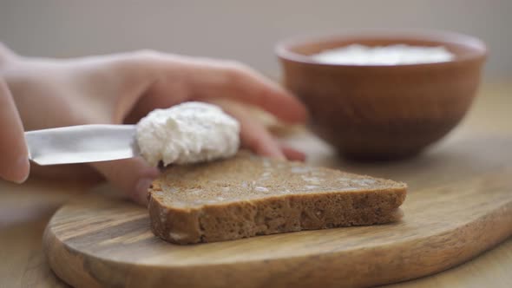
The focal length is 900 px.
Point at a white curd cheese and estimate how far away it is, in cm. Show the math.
Pixel: (384, 55)
Edge pixels: (312, 56), (453, 55)
Apparent size = sqrt((453 - 312)**2 + (56 - 55)**2) = 141 px
True size ~ 7.4 cm
Distance from the camera = focal length * true size / apparent size = 900 * 7.4 / 141 = 47.2 cm
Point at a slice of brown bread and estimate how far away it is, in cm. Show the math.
Pixel: (264, 199)
Edge pixels: (149, 202), (404, 195)
Apparent size = sqrt((404 - 149)**2 + (202 - 195)**2) = 255 px
True size ~ 10.2 cm
Distance from the camera = focal length * true size / apparent size = 900 * 10.2 / 255 = 36.0 cm
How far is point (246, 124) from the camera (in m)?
0.444
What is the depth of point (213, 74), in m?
0.454
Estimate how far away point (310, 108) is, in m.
0.464
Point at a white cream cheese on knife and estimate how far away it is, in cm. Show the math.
Pixel: (187, 134)
Edge pixels: (136, 137), (239, 131)
Apparent size = sqrt((239 - 136)**2 + (137 - 131)**2) = 103 px
True size ~ 4.4 cm
Distance from the camera = focal length * true size / apparent size = 900 * 4.4 / 103 = 38.4 cm
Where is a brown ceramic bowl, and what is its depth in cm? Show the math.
Pixel: (384, 93)
Edge pixels: (290, 89), (475, 89)
Apparent size = 475 - 290 = 185 px
True size ~ 9.2 cm
Distance from the camera = focal length * true size / apparent size = 900 * 9.2 / 185 = 44.8 cm
